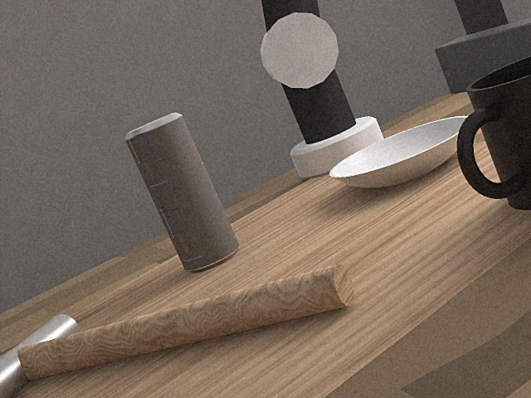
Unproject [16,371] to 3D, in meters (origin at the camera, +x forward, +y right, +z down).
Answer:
(0.560, -0.176, 0.122)

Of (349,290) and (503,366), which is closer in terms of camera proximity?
(503,366)

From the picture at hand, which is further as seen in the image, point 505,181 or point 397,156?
point 397,156

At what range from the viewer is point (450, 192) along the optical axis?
0.60 m

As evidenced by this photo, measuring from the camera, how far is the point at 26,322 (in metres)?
0.79

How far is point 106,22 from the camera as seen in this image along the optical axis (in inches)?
157.14

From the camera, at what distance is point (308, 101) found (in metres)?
0.88

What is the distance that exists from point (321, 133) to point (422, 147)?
0.503 feet

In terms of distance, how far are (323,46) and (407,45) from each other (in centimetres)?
319.7

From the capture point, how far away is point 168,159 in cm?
66.1

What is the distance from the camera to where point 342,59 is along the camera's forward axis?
395.8 centimetres

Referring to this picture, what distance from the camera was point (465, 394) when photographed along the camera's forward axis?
1.030 ft

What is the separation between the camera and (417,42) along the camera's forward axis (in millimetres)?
3918

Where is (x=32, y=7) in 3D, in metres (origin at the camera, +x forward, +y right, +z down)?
(3.997, -1.175, -0.969)

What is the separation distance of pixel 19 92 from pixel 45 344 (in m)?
3.76

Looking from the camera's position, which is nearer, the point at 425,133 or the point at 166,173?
the point at 166,173

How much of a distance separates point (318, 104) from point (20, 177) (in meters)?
3.59

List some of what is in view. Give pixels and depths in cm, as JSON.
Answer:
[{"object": "can", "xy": [182, 193], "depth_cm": 66.6}, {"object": "hammer", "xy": [172, 326], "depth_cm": 50.1}]
